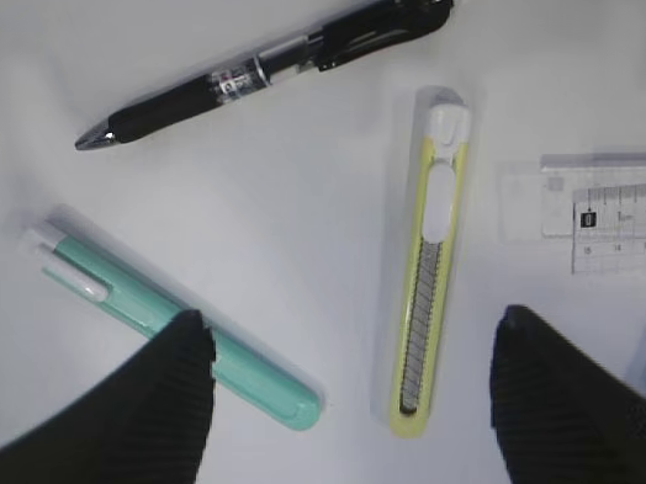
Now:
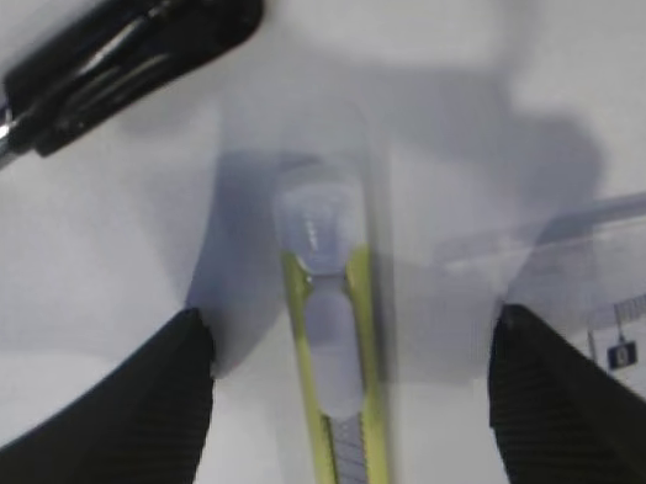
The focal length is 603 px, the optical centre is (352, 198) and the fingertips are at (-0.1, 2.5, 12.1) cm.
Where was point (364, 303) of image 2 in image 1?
[460, 176]
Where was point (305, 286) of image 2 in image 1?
[432, 160]
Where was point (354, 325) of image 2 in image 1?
[454, 190]
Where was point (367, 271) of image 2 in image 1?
[465, 158]
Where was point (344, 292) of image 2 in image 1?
[452, 168]
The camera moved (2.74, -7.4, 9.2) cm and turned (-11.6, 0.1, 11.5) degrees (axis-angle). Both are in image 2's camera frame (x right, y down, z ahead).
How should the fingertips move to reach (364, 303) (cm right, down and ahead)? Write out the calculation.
Match in image 1: (460, 176)
Lens distortion: small
Corrected for the turn = (460, 176) rotated by (11.6, -0.1, -11.5) degrees = (443, 30)
Shift in y = 30 - 303 = -273 px
Pixels from centre = 30 - 198 = -168 px
Depth = (focal length × move down - pixels from centre × move ahead) / shift = (603 × (-7.4) - (-168) × 9.2) / (-273) = (-4462.2 - (-1545.6)) / (-273) = -2916.6 / (-273) = 10.7 cm
Right of the camera = (x - centre x) × depth / focal length = (364 - 352) × 10.7 / 603 = 0.2 cm
Down from the camera = (y - centre y) × depth / focal length = (303 - 198) × 10.7 / 603 = 1.9 cm
Offset = (right, down, depth) - fingertips = (0.2, 1.9, 10.7) - (-0.1, 2.5, 12.1) = (0.3, -0.6, -1.4) cm
Between the fingers? maybe
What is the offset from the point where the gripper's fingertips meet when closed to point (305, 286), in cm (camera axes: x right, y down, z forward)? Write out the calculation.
Match in image 1: (432, 160)
Lens distortion: small
Corrected for the turn = (432, 160) rotated by (11.6, -0.1, -11.5) degrees = (412, 19)
Shift in y = 19 - 286 = -267 px
Pixels from centre = 19 - 198 = -179 px
Depth = (focal length × move down - pixels from centre × move ahead) / shift = (603 × (-7.4) - (-179) × 9.2) / (-267) = (-4462.2 - (-1646.8)) / (-267) = -2815.4 / (-267) = 10.5 cm
Right of the camera = (x - centre x) × depth / focal length = (305 - 352) × 10.5 / 603 = -0.8 cm
Down from the camera = (y - centre y) × depth / focal length = (286 - 198) × 10.5 / 603 = 1.5 cm
Offset = (right, down, depth) - fingertips = (-0.8, 1.5, 10.5) - (-0.1, 2.5, 12.1) = (-0.7, -1.0, -1.6) cm
Between the fingers? maybe
